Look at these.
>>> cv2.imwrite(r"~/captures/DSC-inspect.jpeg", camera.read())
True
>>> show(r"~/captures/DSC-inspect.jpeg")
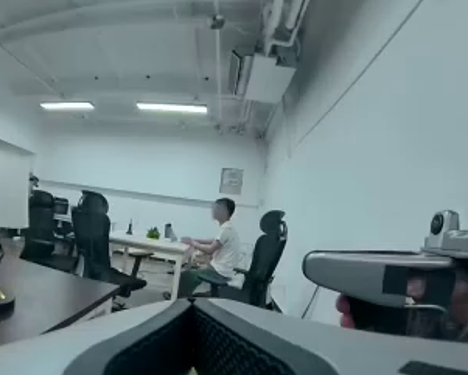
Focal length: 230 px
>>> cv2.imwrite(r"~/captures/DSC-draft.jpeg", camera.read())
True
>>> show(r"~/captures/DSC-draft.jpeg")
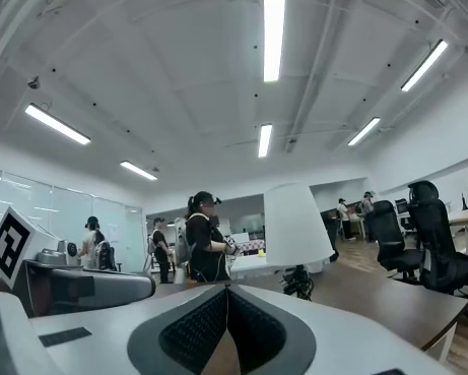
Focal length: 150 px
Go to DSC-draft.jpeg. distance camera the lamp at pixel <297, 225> about 0.27 metres
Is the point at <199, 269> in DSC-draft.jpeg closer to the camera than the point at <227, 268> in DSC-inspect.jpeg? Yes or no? yes
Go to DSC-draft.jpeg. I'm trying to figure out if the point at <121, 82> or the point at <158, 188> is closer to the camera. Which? the point at <121, 82>
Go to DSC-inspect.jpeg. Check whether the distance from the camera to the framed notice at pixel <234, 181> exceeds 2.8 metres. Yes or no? yes
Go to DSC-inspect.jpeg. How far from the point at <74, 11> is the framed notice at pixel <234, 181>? about 3.91 metres
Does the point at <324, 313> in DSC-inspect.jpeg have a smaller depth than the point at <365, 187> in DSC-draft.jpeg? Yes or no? yes
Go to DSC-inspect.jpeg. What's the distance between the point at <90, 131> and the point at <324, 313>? about 5.30 metres
